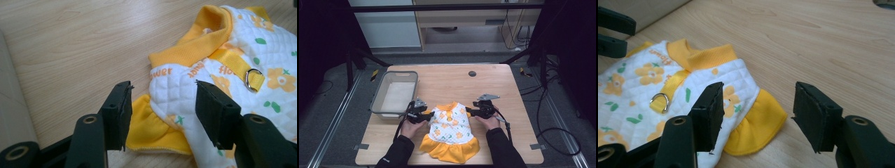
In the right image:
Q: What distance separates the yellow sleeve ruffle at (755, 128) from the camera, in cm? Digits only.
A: 13.5
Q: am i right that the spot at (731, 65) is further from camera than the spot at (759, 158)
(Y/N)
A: Y
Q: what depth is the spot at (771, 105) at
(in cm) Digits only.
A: 13.6
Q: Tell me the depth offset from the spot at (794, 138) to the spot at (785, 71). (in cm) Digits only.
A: 4.4
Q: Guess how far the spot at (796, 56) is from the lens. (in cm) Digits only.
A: 18.6
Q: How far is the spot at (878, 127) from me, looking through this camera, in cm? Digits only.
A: 12.6
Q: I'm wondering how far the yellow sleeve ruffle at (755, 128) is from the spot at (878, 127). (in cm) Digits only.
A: 10.2
